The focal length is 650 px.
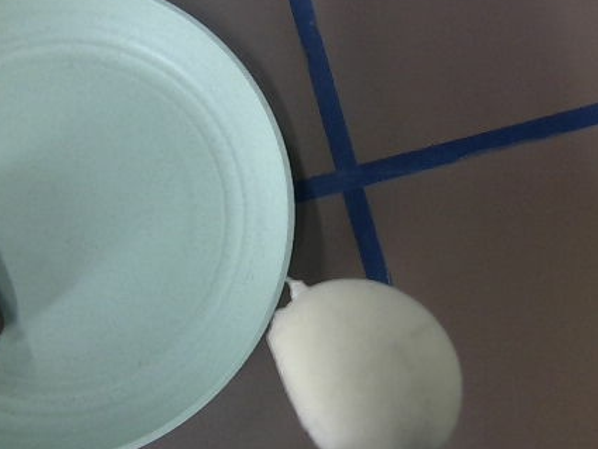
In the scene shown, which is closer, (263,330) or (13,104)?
(263,330)

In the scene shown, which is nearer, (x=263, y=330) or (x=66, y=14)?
(x=263, y=330)

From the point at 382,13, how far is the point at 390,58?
0.022m

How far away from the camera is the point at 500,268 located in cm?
28.8

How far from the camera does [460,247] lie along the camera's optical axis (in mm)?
289

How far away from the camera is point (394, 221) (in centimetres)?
29.0

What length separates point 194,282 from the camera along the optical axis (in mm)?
281

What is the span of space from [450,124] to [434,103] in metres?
0.012

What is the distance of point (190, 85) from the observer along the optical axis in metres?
0.284

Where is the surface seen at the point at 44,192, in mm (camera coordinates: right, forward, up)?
(-109, 285, 14)

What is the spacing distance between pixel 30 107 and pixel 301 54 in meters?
0.121

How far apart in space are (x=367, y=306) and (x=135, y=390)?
0.149 metres

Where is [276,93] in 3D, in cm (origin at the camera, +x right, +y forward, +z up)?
(-1.0, 29.5, 5.9)

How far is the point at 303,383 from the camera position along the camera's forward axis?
0.152m

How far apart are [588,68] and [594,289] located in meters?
0.103

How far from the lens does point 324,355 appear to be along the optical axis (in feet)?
0.496

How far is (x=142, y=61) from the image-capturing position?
0.288 m

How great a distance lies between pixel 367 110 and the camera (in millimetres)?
295

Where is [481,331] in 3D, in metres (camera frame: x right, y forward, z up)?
(0.081, 0.285, -0.047)

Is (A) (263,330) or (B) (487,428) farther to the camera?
(B) (487,428)

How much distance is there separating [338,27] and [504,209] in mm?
112
